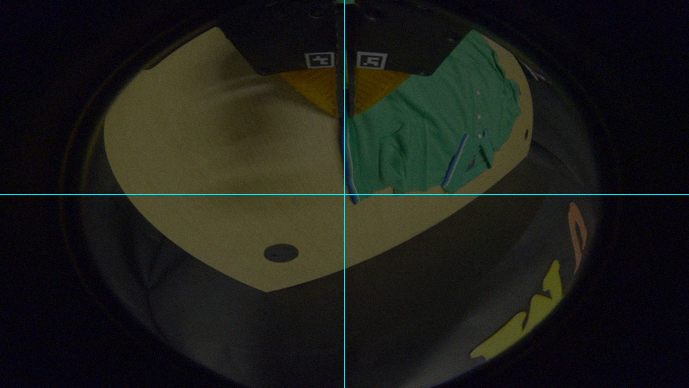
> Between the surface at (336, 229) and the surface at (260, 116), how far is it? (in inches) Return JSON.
{"answer_in": 7.4}
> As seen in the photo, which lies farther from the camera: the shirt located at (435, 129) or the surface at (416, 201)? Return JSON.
{"answer": "surface at (416, 201)"}
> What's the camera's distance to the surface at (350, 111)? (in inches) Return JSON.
{"answer_in": 5.1}
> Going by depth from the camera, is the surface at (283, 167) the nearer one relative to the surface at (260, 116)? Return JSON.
{"answer": false}
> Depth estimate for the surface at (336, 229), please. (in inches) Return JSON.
{"answer_in": 9.3}
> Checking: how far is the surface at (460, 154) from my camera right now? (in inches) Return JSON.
{"answer_in": 8.7}
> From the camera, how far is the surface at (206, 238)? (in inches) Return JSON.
{"answer_in": 6.8}
